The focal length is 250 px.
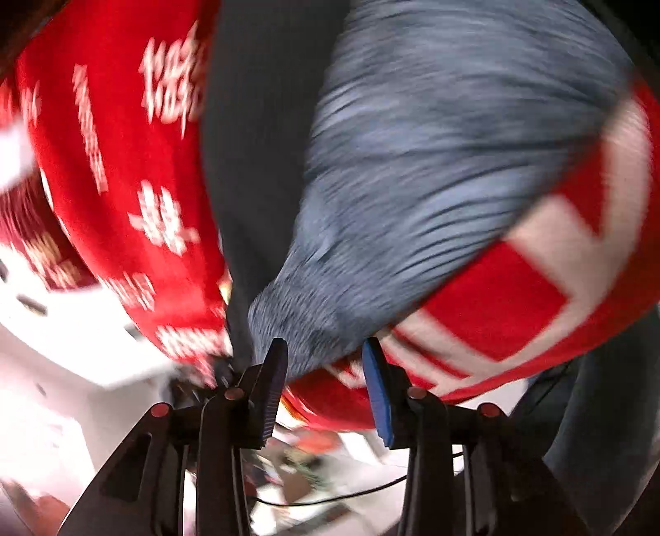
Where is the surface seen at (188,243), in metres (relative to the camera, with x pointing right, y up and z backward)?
(-0.357, 0.095, -0.580)

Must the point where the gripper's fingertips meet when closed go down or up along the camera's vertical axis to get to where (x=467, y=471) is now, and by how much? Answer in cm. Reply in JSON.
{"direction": "down", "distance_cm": 2.1}

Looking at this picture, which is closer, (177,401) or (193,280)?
(177,401)

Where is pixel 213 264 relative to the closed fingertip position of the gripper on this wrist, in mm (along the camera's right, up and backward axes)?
(-329, 83, -553)

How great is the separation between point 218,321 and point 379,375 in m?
1.03

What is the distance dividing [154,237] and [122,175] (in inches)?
8.02

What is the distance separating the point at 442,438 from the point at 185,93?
19.27 inches

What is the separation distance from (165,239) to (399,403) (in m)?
0.68

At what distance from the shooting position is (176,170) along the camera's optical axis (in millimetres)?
406

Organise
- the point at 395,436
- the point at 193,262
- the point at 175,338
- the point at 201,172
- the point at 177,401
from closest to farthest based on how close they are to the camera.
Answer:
1. the point at 395,436
2. the point at 177,401
3. the point at 201,172
4. the point at 193,262
5. the point at 175,338

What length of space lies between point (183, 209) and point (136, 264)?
0.32m

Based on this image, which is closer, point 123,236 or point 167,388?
point 167,388

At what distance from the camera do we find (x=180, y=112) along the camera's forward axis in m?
0.31

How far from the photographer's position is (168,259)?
0.63 meters

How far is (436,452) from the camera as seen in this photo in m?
0.05

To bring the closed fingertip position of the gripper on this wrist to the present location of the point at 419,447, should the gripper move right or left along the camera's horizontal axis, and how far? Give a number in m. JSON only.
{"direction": "right", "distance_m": 0.024}

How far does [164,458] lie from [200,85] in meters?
0.46

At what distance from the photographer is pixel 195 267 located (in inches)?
26.21

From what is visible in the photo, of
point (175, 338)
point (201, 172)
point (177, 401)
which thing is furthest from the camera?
point (175, 338)

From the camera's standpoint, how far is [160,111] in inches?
11.58

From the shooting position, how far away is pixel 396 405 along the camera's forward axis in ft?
0.25

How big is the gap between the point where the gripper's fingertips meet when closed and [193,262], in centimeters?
64.7

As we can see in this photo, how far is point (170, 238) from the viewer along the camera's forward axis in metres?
0.56

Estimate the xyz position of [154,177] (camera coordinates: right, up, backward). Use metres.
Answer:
(-0.360, 0.216, -0.408)

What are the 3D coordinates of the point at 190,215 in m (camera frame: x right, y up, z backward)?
(-0.312, 0.150, -0.509)

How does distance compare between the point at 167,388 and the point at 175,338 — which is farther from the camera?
the point at 175,338

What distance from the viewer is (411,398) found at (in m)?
0.07
